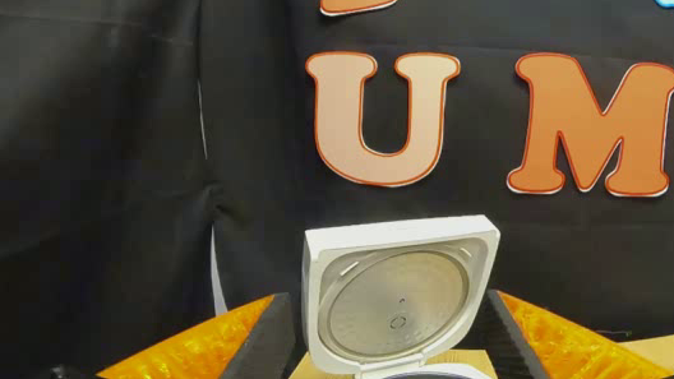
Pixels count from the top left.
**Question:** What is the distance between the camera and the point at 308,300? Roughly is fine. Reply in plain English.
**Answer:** The depth is 43 centimetres.

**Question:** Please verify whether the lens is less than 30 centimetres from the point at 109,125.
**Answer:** no

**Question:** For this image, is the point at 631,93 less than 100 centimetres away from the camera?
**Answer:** yes

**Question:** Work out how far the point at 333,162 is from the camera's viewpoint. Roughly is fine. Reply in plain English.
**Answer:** Depth: 89 centimetres.

